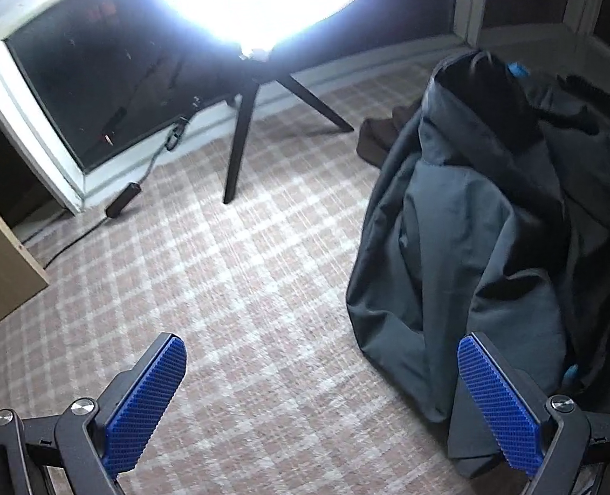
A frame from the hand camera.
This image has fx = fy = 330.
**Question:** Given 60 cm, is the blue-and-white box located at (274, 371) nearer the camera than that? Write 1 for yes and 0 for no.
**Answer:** Not in this picture.

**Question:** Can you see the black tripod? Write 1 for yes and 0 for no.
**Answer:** 1

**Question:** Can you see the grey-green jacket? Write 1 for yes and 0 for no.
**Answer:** 1

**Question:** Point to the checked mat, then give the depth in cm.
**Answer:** (241, 281), 36 cm

